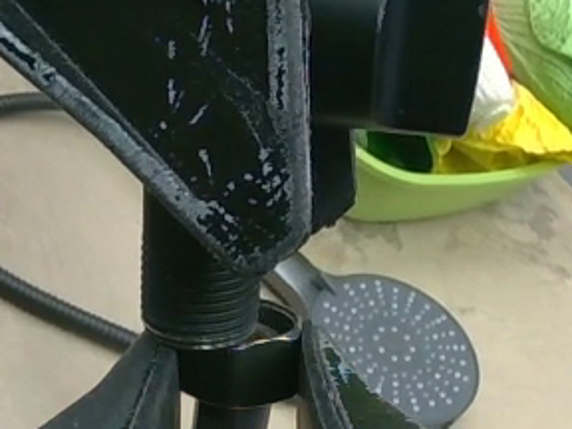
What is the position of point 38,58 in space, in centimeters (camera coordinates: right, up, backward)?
(-3.2, 2.0, -10.1)

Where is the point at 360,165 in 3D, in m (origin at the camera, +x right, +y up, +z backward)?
(0.049, 0.032, -0.532)

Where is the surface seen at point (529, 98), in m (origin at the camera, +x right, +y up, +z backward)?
(0.187, 0.089, -0.617)

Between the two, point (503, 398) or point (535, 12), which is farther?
point (535, 12)

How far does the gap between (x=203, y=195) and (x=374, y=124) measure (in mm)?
26

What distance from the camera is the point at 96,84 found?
10.5 cm

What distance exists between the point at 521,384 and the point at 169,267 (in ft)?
1.614

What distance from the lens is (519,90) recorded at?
623 millimetres

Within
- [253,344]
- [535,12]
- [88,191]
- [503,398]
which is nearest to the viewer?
[253,344]

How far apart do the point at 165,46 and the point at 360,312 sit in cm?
41.9

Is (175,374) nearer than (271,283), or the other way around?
(175,374)

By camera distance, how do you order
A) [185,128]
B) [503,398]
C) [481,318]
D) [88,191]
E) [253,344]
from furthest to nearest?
[481,318]
[503,398]
[88,191]
[253,344]
[185,128]

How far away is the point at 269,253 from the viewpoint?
107 millimetres

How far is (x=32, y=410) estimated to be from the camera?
405 millimetres

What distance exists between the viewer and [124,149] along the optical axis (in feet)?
0.345

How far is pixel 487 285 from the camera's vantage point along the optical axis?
62.0 cm

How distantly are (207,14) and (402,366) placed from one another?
41.2 cm

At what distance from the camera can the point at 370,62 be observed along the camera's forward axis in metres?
0.106

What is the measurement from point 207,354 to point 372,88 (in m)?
0.054

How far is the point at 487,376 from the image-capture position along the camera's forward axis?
55.7 cm

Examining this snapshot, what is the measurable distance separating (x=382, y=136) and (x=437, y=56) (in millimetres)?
474

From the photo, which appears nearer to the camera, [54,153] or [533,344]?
[54,153]

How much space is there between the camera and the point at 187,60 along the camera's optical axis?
10.2 centimetres
